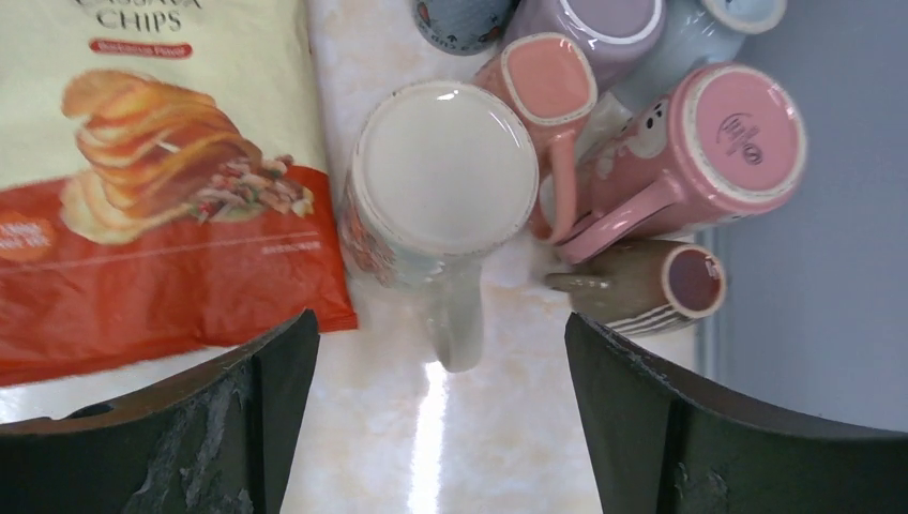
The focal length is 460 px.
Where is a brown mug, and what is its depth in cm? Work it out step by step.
Location: (642, 284)
Opposite edges: (569, 299), (723, 273)
Apparent span = sqrt((723 - 569)^2 + (299 - 273)^2) = 156 px
Physical span ≈ 9.6 cm
Distance from the camera = focal length * physical span / apparent span = 460 * 9.6 / 156 = 28.3 cm
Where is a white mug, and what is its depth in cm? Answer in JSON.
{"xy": [444, 182], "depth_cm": 17.5}
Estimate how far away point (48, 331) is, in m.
0.240
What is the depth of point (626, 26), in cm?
27.1
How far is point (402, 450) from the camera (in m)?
0.291
